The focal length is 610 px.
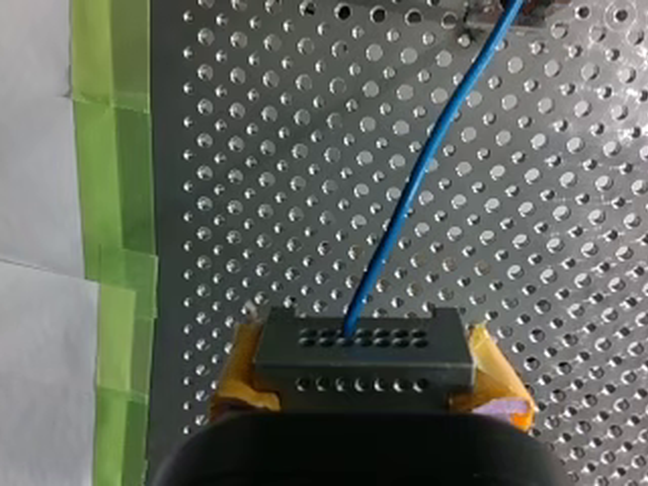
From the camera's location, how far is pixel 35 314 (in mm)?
444

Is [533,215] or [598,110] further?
[533,215]

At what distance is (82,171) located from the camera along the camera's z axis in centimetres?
40.4

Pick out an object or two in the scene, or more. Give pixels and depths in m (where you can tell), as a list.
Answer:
- desk [582,252]: 0.362 m
- connector [365,351]

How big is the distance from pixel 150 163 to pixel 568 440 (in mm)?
328

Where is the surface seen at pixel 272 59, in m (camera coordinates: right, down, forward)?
(-0.030, -0.107, 0.363)

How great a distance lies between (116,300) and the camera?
426 mm

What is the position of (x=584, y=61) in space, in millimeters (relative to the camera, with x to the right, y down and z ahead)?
(143, -100, 333)

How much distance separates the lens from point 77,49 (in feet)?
1.254

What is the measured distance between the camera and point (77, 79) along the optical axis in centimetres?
38.7

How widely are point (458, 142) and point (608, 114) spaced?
3.29 inches

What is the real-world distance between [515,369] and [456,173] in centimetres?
13.6

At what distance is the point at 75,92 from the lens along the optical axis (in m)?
0.390

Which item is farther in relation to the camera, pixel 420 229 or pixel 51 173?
pixel 51 173

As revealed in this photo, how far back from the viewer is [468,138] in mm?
356

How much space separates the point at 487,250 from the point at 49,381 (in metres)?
0.330

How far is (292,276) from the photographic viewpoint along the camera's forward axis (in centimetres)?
40.1

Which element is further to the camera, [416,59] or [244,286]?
[244,286]
